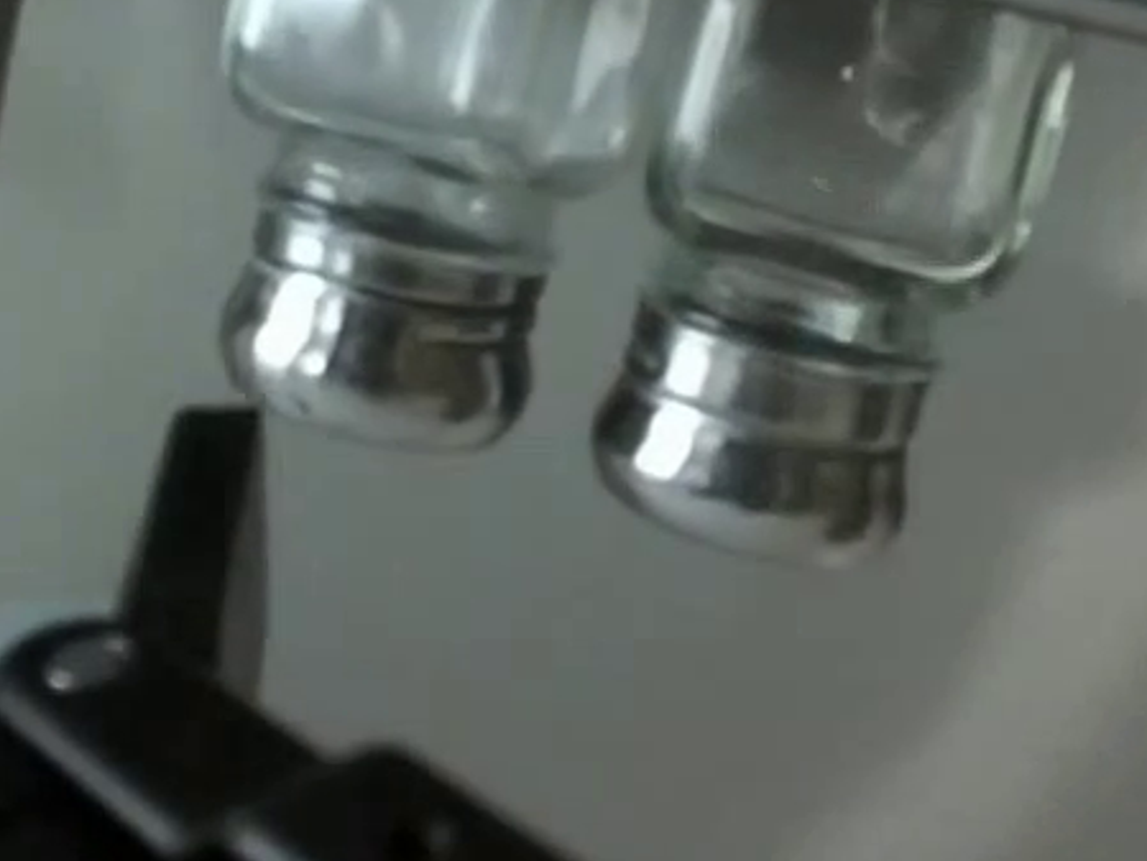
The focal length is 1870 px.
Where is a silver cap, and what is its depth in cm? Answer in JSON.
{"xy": [747, 425], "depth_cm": 19.8}
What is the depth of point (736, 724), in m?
0.342
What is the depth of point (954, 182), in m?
0.193
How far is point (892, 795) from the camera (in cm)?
34.1
